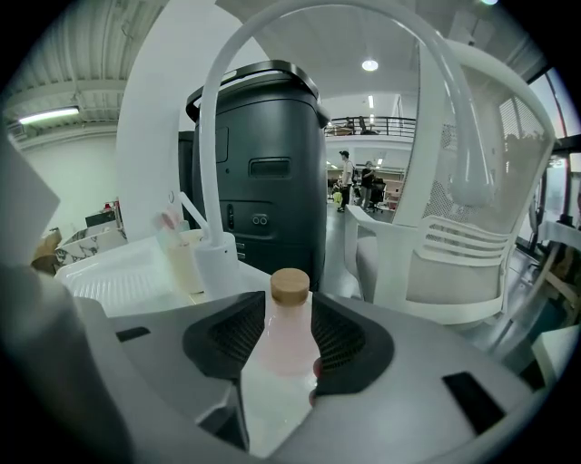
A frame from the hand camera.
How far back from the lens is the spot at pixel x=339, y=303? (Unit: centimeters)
Roughly 7.7 centimeters

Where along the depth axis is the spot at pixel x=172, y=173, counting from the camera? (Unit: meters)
Roughly 0.414 meters

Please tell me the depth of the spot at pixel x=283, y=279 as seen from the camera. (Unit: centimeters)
Roughly 10.2 centimeters

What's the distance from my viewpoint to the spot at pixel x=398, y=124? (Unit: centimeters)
Roughly 317.0 centimeters

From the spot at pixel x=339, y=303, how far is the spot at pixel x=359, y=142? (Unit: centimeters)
Roughly 551.5 centimeters

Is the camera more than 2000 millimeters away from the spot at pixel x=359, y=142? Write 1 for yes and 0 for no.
1

